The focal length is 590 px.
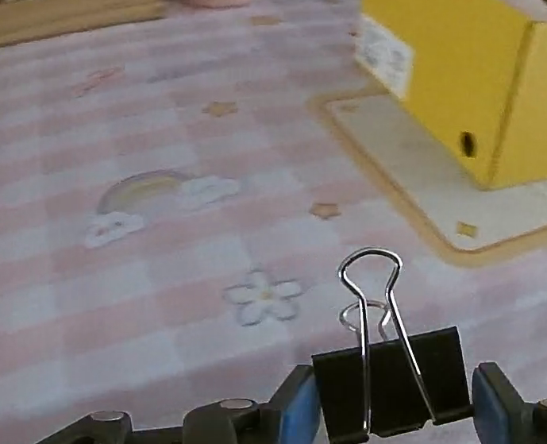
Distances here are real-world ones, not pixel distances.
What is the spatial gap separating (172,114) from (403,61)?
180 millimetres

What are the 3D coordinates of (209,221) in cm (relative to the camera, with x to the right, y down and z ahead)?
(-3.7, -0.1, 34.1)

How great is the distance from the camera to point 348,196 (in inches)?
14.15

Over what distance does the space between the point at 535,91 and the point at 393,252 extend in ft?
0.427

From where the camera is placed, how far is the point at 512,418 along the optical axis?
9.6 centimetres

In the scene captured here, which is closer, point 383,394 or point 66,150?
point 383,394

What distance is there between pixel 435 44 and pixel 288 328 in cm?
23.3

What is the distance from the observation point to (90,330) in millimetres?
277

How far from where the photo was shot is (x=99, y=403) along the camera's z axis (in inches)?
9.86

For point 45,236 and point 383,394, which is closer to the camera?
point 383,394

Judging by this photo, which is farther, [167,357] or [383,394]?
[167,357]

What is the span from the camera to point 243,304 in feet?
0.955

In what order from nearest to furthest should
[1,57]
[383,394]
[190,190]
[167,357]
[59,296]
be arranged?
[383,394], [167,357], [59,296], [190,190], [1,57]

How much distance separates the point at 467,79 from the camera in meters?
0.362

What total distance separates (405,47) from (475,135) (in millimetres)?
107

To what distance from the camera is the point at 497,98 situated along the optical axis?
33.5cm

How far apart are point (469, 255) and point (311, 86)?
220 mm

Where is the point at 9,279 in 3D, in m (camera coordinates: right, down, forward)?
(-0.146, 0.030, 0.302)

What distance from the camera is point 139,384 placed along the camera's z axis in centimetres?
25.4

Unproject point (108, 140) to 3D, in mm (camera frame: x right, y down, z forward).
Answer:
(-119, -57, 410)

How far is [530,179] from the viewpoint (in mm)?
373

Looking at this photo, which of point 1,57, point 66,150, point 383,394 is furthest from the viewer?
point 1,57

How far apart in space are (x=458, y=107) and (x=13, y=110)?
1.139 ft
